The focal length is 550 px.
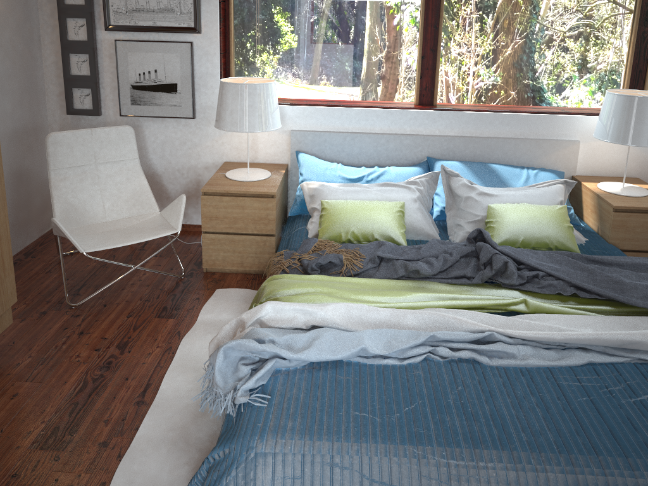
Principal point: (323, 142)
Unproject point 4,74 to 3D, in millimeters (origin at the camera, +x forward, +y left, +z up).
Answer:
(3242, 1874, 398)

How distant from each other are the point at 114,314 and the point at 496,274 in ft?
6.10

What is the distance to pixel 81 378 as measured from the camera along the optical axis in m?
2.28

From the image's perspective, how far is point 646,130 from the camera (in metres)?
3.06

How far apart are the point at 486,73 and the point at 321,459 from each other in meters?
2.74

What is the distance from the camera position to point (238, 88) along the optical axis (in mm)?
3134

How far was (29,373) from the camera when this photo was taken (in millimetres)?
2304

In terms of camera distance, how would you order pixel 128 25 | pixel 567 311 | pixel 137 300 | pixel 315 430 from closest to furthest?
pixel 315 430 < pixel 567 311 < pixel 137 300 < pixel 128 25

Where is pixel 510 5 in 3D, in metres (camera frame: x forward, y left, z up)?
(3.55, -1.20, 0.88)

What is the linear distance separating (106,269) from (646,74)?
3601 mm

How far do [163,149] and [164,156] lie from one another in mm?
48

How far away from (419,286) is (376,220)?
59 cm

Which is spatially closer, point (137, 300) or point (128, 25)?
point (137, 300)

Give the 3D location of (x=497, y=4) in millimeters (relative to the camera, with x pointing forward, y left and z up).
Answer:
(3557, -1115, 889)

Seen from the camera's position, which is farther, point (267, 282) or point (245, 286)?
point (245, 286)

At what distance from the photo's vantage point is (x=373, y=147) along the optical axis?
3.62m

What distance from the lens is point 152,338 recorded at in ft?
8.45

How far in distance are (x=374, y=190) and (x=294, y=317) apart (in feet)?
3.96

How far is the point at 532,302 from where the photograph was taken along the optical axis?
2.23 metres

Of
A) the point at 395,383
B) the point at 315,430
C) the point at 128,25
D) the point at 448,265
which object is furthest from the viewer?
the point at 128,25

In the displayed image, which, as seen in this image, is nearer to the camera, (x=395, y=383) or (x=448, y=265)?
(x=395, y=383)

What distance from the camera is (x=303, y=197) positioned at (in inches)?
132

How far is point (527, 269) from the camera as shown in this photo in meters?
2.41
